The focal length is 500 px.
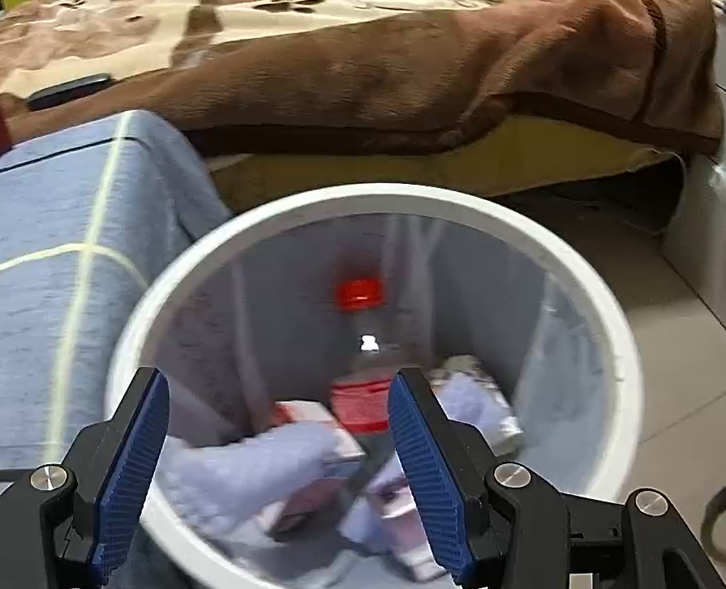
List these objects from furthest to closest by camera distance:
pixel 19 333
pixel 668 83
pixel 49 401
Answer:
1. pixel 668 83
2. pixel 19 333
3. pixel 49 401

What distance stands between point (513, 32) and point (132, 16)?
74.7cm

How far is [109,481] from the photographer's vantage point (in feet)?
0.239

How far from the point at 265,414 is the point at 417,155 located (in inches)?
17.55

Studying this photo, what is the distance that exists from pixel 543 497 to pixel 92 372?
212 mm

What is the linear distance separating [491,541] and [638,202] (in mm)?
1087

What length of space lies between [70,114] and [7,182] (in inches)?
10.33

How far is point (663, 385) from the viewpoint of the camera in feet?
2.490

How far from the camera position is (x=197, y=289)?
25.8cm

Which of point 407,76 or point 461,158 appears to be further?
point 461,158

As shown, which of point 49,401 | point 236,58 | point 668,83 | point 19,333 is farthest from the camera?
point 668,83

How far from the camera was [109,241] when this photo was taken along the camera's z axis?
0.282 metres

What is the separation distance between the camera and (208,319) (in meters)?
0.270

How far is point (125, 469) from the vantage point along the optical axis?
78 millimetres

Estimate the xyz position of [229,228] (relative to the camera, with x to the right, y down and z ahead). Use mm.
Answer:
(-74, -37, 271)

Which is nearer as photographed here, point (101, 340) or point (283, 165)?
point (101, 340)

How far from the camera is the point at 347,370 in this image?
0.308 m

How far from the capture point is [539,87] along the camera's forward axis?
0.649 m

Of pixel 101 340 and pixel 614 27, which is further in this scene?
pixel 614 27

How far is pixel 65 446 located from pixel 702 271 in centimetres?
106.6

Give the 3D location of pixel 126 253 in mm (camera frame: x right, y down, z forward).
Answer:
(-147, -24, 288)

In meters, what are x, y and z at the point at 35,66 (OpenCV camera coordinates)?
(-0.606, -0.433, 0.724)

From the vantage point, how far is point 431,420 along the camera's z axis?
99 millimetres
